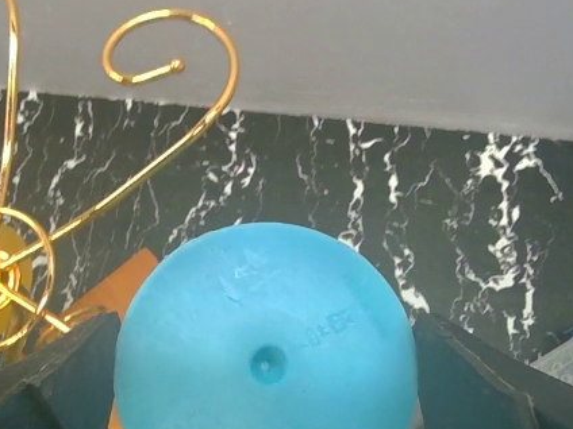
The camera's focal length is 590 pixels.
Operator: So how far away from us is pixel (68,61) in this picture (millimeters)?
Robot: About 569 millimeters.
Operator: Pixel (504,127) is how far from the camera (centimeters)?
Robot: Somewhere near 57.8 centimeters.
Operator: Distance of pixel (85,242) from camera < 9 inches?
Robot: no
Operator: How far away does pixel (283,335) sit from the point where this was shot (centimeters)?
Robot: Pixel (283,335) sits about 14.1 centimeters away.
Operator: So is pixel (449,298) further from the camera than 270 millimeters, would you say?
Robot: yes
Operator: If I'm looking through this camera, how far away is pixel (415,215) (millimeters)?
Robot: Estimated at 552 millimeters.
